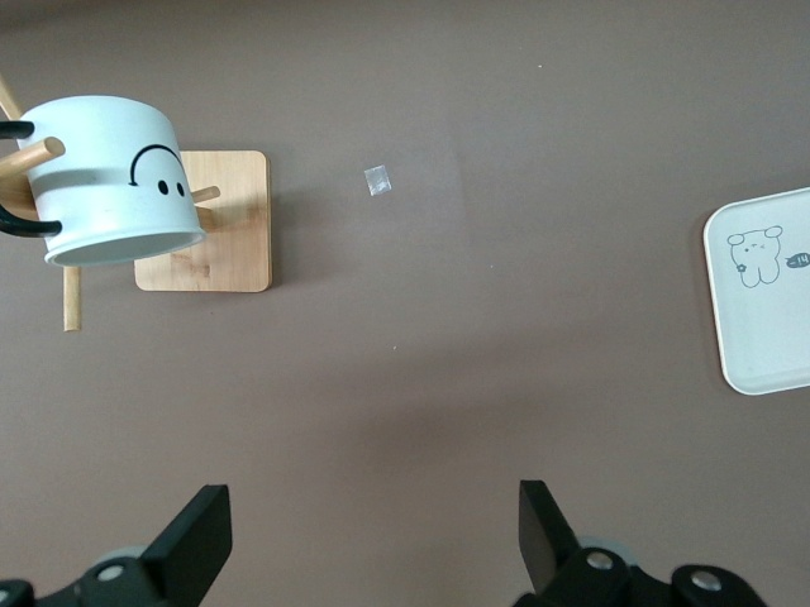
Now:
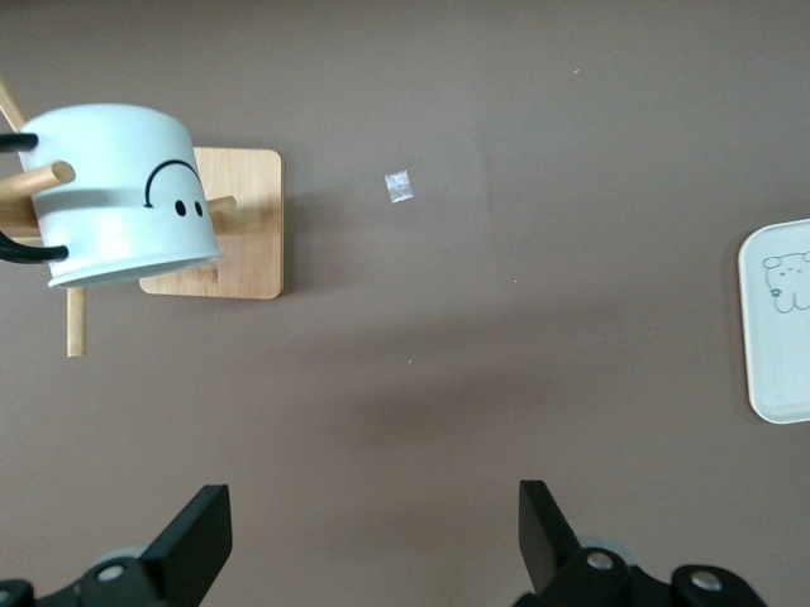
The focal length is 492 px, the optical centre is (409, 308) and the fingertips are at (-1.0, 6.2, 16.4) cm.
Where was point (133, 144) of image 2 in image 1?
[119, 129]
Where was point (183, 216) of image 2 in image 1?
[166, 194]
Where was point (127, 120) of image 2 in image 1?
[113, 109]
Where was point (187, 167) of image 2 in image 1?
[169, 152]
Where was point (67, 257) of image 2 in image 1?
[61, 231]
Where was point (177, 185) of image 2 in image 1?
[160, 167]
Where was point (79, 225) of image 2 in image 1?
[71, 202]
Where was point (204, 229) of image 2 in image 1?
[186, 207]
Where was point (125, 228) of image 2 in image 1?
[113, 203]
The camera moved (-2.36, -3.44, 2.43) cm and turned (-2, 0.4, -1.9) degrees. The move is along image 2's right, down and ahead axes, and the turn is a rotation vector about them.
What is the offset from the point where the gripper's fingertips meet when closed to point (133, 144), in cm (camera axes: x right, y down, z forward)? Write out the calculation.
In image 1: (119, 129)
Lens distortion: small
Without the rotation = (119, 129) rotated by (2, -0.4, 1.9) degrees = (117, 99)
Parallax in y = 99 - 144 = -45 px
Pixels from centre = 99 - 308 = -209 px
Depth = (focal length × move down - pixels from centre × move ahead) / parallax = (492 × (-3.44) - (-209) × 2.43) / (-45) = (-1692.48 - (-507.87)) / (-45) = -1184.61 / (-45) = 26.3 cm
Right of the camera = (x - centre x) × depth / focal length = (133 - 409) × 26.3 / 492 = -14.8 cm
Down from the camera = (y - centre y) × depth / focal length = (144 - 308) × 26.3 / 492 = -8.8 cm
From the fingertips = (right, down, depth) - fingertips = (-14.8, -8.8, 26.3) - (-1.0, 6.2, 16.4) = (-13.8, -15.0, 9.9) cm
Between the fingers? no
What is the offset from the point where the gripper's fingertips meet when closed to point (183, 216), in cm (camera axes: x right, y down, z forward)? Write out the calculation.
In image 1: (166, 194)
Lens distortion: small
Without the rotation = (166, 194) rotated by (2, -0.4, 1.9) degrees = (164, 167)
Parallax in y = 167 - 216 = -49 px
Pixels from centre = 167 - 308 = -141 px
Depth = (focal length × move down - pixels from centre × move ahead) / parallax = (492 × (-3.44) - (-141) × 2.43) / (-49) = (-1692.48 - (-342.63)) / (-49) = -1349.85 / (-49) = 27.5 cm
Right of the camera = (x - centre x) × depth / focal length = (183 - 409) × 27.5 / 492 = -12.6 cm
Down from the camera = (y - centre y) × depth / focal length = (216 - 308) × 27.5 / 492 = -5.1 cm
From the fingertips = (right, down, depth) - fingertips = (-12.6, -5.1, 27.5) - (-1.0, 6.2, 16.4) = (-11.6, -11.3, 11.1) cm
Between the fingers? no
